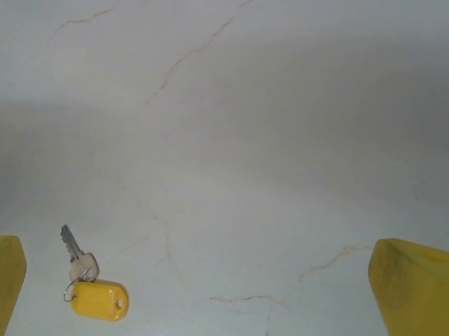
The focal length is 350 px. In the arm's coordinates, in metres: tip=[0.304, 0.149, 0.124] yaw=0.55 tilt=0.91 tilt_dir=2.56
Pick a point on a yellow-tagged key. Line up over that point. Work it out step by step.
Yellow-tagged key: at (92, 289)
Where the gripper would land: (294, 251)
Offset right in the image ≈ -0.141 m
Offset up in the image ≈ -0.026 m
Image right, in the arm's axes = (cos(yaw), sin(yaw)) = (cos(0.55), sin(0.55)) = (0.853, 0.523)
Image up, in the arm's axes = (-sin(yaw), cos(yaw)) = (-0.523, 0.853)
Move = offset right · image right + offset up · image up = -0.141 · (0.853, 0.523) + (-0.026) · (-0.523, 0.853) = (-0.107, -0.096) m
Goal = tip + move = (0.304, 0.149) + (-0.107, -0.096) = (0.197, 0.053) m
Distance to move = √((-0.107)² + (-0.096)²) = 0.144 m
Lined up already (within 0.02 m)? 0.144 ≥ 0.02, so no
